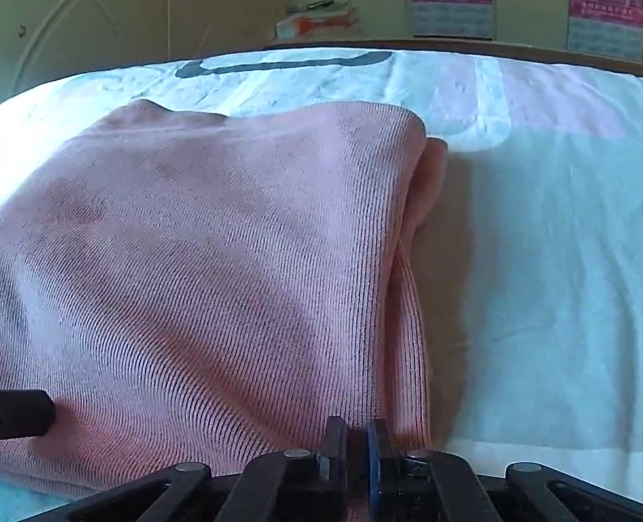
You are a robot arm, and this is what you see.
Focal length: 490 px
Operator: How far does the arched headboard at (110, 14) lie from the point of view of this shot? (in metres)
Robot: 1.106 metres
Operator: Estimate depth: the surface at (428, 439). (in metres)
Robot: 0.139 metres
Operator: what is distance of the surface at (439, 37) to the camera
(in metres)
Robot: 2.182 metres
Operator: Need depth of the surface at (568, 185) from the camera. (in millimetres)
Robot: 268 millimetres
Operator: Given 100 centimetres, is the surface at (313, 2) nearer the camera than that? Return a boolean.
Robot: false
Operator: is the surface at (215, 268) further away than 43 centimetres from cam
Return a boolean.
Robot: false
